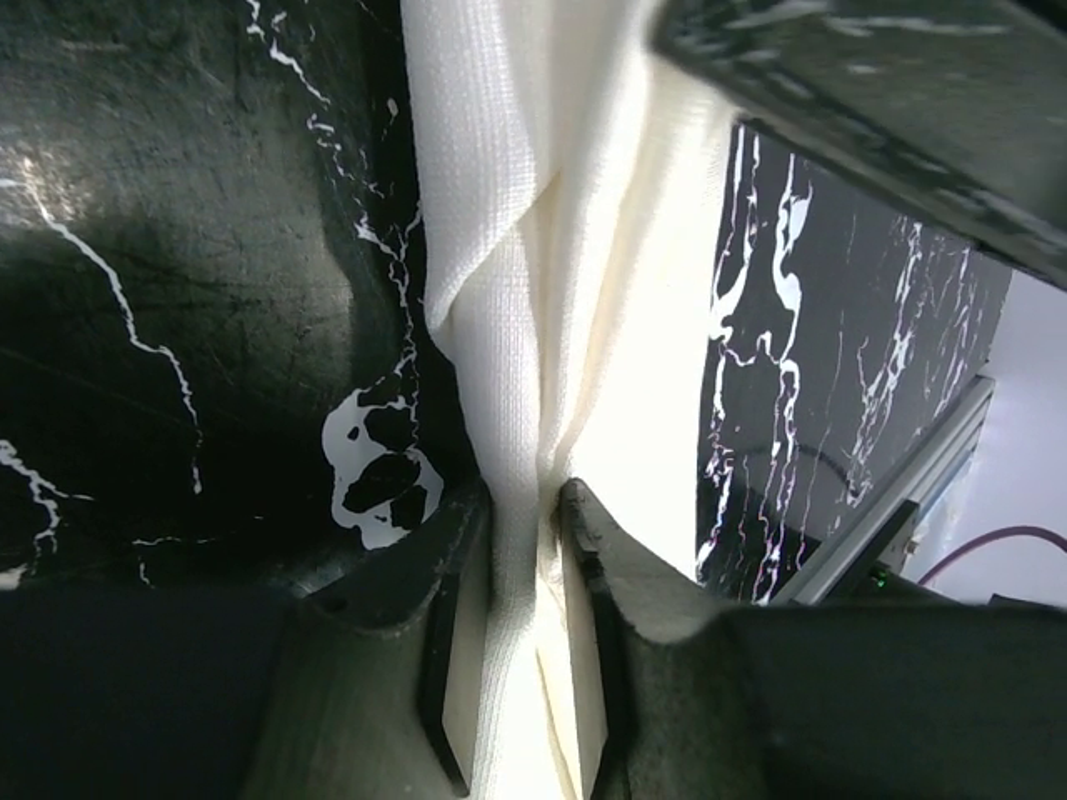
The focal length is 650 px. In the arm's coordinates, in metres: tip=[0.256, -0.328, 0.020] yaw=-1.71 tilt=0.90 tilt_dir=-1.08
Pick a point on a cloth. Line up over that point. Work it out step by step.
Cloth: at (572, 154)
Spot straight below the gripper: (496, 474)
Offset right in the picture ≈ -0.001 m
Offset up in the picture ≈ 0.073 m
Picture right, in the arm's axes = (cos(yaw), sin(yaw)) = (cos(-1.71), sin(-1.71)) = (-0.139, -0.990)
Picture up, in the arm's axes = (-sin(yaw), cos(yaw)) = (0.990, -0.139)
Move = offset right × picture right + offset up × picture up = -0.001 × (-0.139, -0.990) + 0.073 × (0.990, -0.139) = (0.072, -0.009) m
Target = tip + move = (0.256, -0.328) + (0.072, -0.009) = (0.328, -0.337) m
Distance to move = √(0.072² + (-0.009)²) = 0.073 m
Lined up before the move (within 0.02 m)? 0.073 ≥ 0.02, so no
